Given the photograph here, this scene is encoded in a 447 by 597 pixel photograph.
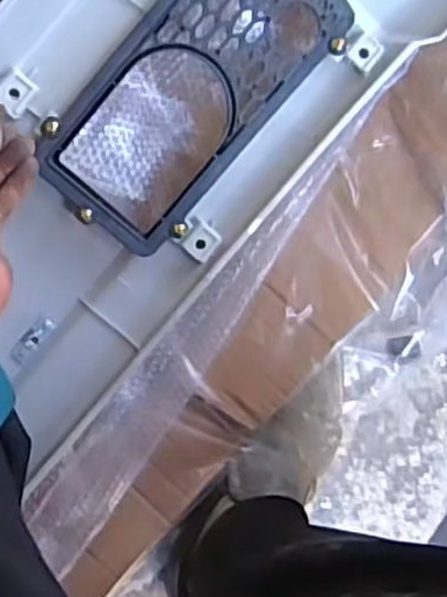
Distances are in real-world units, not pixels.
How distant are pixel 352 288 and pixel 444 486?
0.803 ft

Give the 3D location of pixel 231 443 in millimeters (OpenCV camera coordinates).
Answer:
(6, 120, 659)

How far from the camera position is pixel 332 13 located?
0.579 m

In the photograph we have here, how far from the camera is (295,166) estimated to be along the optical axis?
61.4 cm

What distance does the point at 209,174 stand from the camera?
0.588 meters

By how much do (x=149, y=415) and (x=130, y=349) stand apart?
5.7 centimetres

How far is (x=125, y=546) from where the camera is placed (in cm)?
64.9

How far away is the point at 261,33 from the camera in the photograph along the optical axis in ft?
1.900

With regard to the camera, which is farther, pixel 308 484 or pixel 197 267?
pixel 308 484

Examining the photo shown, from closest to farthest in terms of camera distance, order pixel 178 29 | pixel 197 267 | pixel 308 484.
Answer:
pixel 178 29 → pixel 197 267 → pixel 308 484

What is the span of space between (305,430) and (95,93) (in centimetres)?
33.3

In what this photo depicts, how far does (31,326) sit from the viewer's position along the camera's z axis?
0.630 metres

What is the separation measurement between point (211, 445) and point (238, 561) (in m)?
0.103

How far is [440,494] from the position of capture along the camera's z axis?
77.1 centimetres

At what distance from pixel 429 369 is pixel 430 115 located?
0.243m

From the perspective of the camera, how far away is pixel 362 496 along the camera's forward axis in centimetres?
75.5

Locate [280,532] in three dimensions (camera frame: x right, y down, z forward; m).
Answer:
(0.046, 0.194, 0.666)

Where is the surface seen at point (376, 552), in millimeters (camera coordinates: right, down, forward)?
(97, 162, 519)

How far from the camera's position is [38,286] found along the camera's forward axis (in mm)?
628

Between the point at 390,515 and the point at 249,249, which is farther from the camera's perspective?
the point at 390,515

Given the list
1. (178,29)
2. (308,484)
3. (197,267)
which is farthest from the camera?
(308,484)

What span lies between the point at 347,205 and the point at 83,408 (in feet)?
0.912
